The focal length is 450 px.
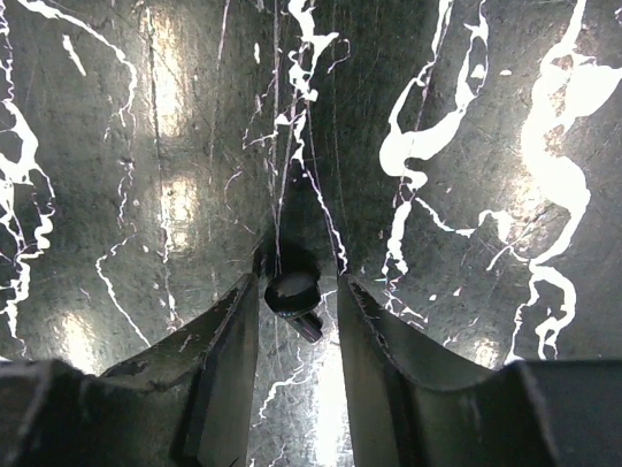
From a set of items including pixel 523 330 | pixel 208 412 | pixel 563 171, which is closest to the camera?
pixel 208 412

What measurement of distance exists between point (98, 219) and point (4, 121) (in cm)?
4.0

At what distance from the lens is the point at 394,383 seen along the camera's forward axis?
0.064 m

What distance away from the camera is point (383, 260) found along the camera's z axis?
15.0 centimetres

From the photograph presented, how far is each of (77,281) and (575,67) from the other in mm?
171

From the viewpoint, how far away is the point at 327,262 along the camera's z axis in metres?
0.151

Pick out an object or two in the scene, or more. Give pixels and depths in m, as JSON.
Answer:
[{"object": "single earbud", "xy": [294, 290], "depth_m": 0.147}]

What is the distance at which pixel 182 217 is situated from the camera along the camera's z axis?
146 millimetres

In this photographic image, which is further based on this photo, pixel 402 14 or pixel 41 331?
pixel 41 331

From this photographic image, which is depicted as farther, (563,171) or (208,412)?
(563,171)

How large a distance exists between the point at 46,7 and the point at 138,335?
0.112 m

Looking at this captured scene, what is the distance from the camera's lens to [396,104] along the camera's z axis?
0.414ft

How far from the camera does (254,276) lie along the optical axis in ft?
0.466

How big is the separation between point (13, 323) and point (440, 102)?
0.566 ft

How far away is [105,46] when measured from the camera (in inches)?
4.79

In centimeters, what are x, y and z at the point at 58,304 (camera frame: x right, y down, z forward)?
(-9.4, 2.6, 16.4)

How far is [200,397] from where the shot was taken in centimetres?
6.5

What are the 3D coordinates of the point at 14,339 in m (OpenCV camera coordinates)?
(-0.117, 0.042, 0.173)
